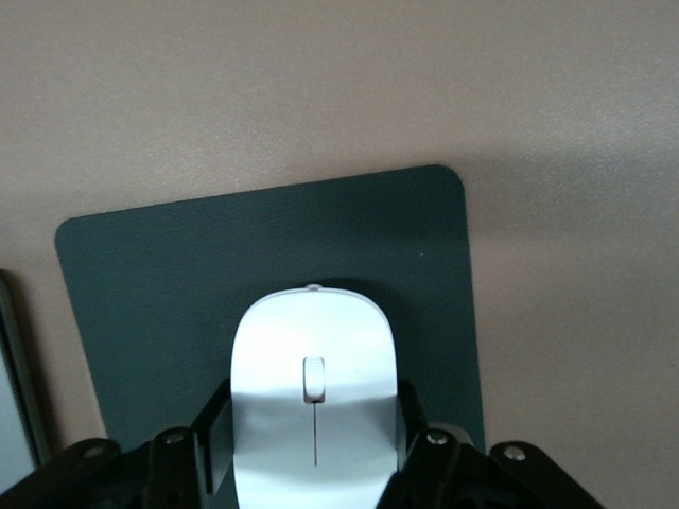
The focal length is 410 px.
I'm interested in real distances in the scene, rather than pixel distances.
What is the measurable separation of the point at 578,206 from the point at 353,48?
0.331 feet

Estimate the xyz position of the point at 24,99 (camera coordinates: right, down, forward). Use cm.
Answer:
(-11.9, -6.0, 15.3)

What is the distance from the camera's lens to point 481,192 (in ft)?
0.50

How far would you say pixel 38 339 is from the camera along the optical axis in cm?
17.2

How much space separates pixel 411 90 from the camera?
0.15 metres

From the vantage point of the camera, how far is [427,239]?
15.7cm

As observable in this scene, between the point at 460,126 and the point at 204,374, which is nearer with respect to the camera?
the point at 460,126

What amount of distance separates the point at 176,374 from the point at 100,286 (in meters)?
0.05

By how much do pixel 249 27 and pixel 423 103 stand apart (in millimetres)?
68

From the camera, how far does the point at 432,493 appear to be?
0.09 metres

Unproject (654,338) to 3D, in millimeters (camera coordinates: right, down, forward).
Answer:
(123, 31, 161)

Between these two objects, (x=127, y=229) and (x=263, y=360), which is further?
(x=127, y=229)

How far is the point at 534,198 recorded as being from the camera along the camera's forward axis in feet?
0.50

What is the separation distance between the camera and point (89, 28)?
0.15 meters

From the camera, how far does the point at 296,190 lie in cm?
15.5

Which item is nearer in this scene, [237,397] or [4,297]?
[237,397]

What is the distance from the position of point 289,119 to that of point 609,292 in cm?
13.9

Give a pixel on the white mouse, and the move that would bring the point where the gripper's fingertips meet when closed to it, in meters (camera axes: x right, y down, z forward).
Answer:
(313, 360), offset (0.000, -0.028, -0.024)
